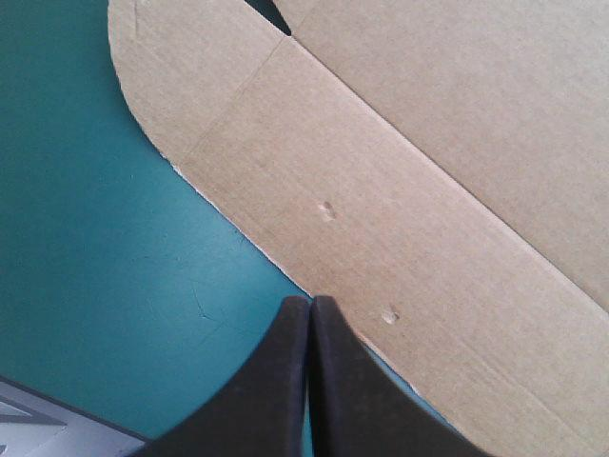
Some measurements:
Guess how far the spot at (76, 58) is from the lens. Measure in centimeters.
Looks like 26.7 centimeters.

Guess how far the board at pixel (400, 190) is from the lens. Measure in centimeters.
I'd say 24.9 centimeters.

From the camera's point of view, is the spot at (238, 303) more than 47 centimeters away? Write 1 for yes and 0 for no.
0

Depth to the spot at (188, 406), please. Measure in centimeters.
25.7 centimeters from the camera.

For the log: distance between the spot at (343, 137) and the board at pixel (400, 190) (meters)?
0.041 meters

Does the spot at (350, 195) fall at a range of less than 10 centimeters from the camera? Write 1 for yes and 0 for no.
0

